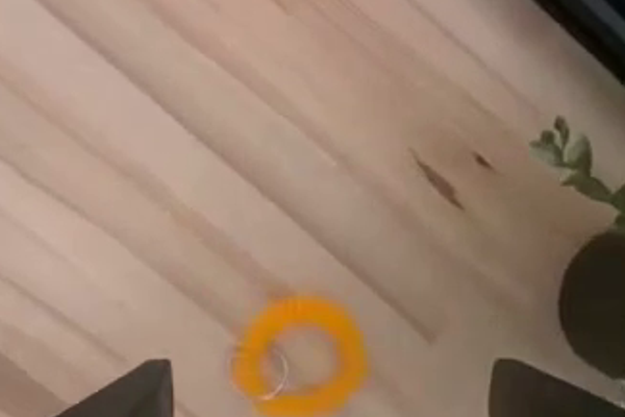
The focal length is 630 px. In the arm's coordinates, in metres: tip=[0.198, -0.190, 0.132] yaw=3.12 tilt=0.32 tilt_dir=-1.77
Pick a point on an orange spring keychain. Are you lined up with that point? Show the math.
Orange spring keychain: pixel (299, 358)
Where the gripper would land: (281, 312)
Error right in the picture ≈ 0.007 m
Error up in the picture ≈ -0.020 m
Picture right, in the arm's axes = (cos(yaw), sin(yaw)) = (cos(3.12), sin(3.12)) = (-1.000, 0.022)
Picture up, in the arm's axes = (-sin(yaw), cos(yaw)) = (-0.022, -1.000)
Move = error right · picture right + error up · picture up = 0.007 · (-1.000, 0.022) + (-0.020) · (-0.022, -1.000) = (-0.007, 0.020) m
New position = tip + move = (0.198, -0.190) + (-0.007, 0.020) = (0.191, -0.170) m
Distance to move = √((-0.007)² + 0.020²) = 0.021 m
Lined up (within 0.02 m)? 0.021 ≥ 0.02, so no
